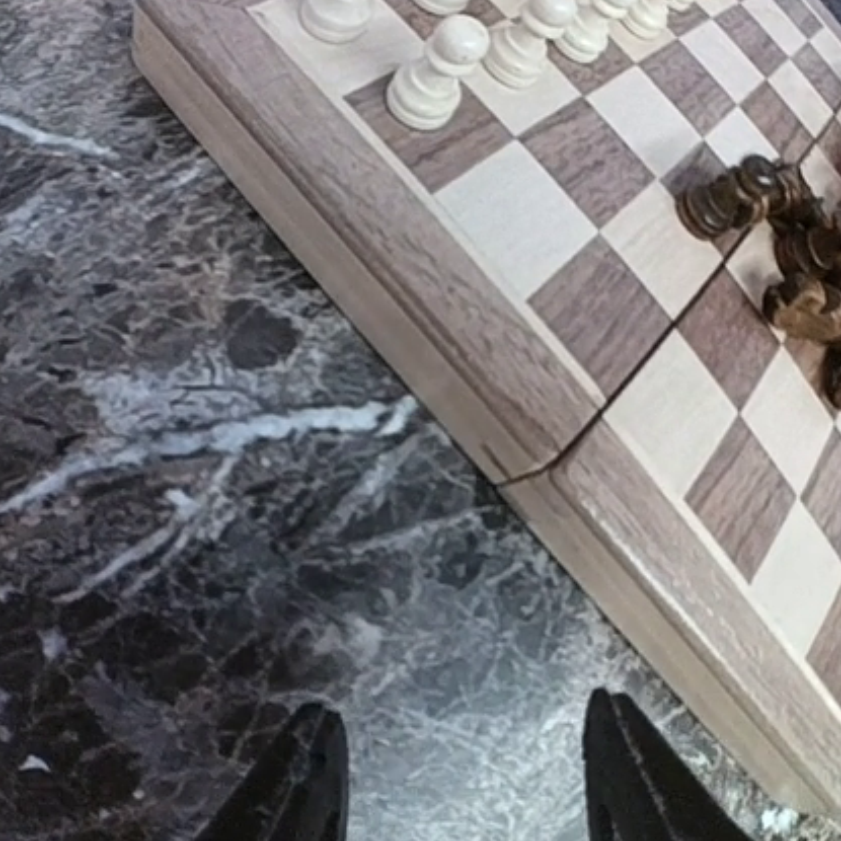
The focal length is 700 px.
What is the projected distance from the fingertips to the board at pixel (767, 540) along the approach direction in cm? 6.2 cm
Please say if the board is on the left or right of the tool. right
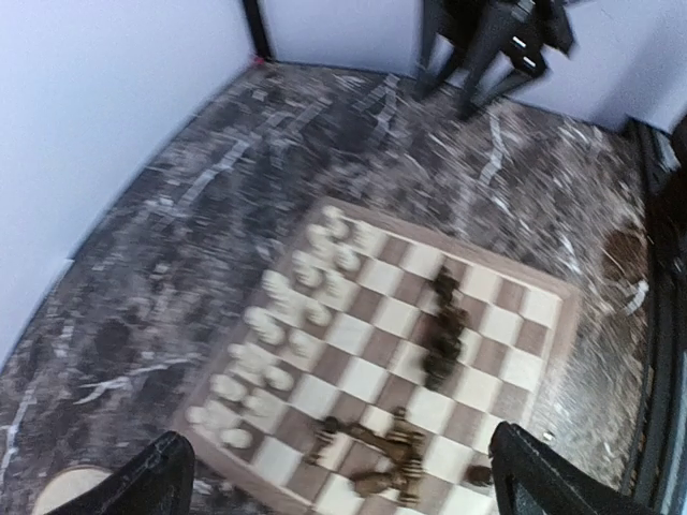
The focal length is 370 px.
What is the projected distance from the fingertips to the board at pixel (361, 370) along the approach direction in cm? 16.5 cm
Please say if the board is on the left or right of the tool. right
